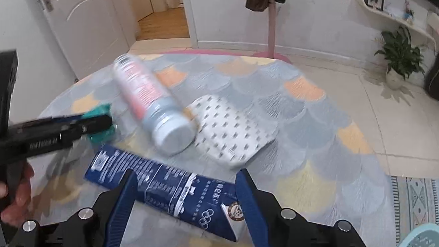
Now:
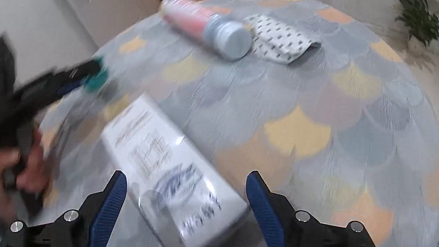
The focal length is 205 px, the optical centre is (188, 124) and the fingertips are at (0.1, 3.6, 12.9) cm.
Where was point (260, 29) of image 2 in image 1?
[205, 121]
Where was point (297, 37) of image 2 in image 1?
[244, 138]
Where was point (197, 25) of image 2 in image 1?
[139, 109]
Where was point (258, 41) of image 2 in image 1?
[202, 134]
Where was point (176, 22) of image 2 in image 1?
[123, 92]
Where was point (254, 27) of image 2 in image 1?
[199, 117]
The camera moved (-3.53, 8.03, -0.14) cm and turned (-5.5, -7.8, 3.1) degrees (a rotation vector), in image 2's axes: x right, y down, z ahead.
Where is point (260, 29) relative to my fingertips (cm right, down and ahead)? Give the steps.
Match in image 1: (205, 121)
Lens distortion: too large to triangulate
Depth by eye ≈ 19.7 cm
Right of the camera ≈ 7.9 cm
Down from the camera ≈ -10.4 cm
Offset = (right, down, depth) - fingertips = (7.9, -10.4, 19.7) - (0.1, 3.6, 12.9) = (7.8, -14.0, 6.8) cm
If I closed now, would that point be between the fingertips? no
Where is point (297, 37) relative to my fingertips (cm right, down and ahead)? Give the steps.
Match in image 1: (244, 138)
Lens distortion: too large to triangulate
Depth by eye ≈ 17.1 cm
Right of the camera ≈ 11.0 cm
Down from the camera ≈ -8.8 cm
Offset = (right, down, depth) - fingertips = (11.0, -8.8, 17.1) - (0.1, 3.6, 12.9) = (10.9, -12.4, 4.2) cm
If I closed now, would that point be between the fingertips? no
